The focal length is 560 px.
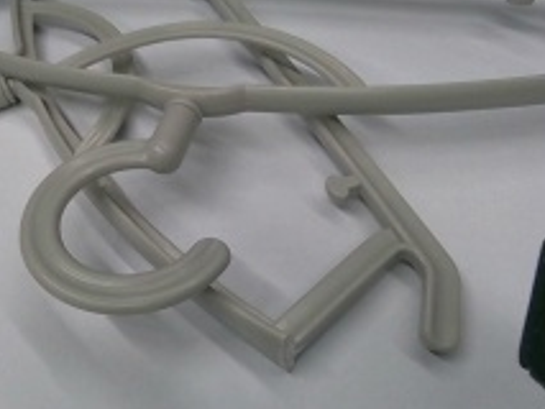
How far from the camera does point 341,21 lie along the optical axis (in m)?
0.257

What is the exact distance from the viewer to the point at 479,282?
0.565ft

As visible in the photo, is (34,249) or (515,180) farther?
(515,180)

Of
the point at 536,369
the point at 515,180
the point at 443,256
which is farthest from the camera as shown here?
the point at 515,180

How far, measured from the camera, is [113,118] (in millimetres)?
209

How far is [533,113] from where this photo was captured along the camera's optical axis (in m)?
0.217

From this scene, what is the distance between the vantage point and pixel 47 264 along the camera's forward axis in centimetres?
14.2

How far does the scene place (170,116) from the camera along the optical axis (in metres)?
0.181

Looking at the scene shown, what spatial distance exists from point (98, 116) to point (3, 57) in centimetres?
4.7

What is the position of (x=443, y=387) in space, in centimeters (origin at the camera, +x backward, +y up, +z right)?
(-15.2, -4.8, 4.4)

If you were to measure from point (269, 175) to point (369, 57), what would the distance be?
77 mm

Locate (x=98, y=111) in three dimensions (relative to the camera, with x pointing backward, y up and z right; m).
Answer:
(-0.224, 0.039, -0.072)

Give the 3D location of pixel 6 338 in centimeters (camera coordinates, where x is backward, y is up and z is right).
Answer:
(-16.0, -4.1, -8.1)

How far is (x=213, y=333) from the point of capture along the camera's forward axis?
0.528 feet

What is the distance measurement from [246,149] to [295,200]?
30 millimetres

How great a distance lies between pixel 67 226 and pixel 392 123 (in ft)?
0.408

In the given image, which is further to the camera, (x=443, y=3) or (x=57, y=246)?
(x=443, y=3)

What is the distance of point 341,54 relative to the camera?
24.2cm

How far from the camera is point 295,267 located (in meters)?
0.176

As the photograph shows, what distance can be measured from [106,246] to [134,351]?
0.040 meters

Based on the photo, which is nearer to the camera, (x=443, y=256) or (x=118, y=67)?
(x=443, y=256)

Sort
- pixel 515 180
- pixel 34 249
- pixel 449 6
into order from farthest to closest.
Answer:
pixel 449 6
pixel 515 180
pixel 34 249

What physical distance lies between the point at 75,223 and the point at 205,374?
0.239 ft
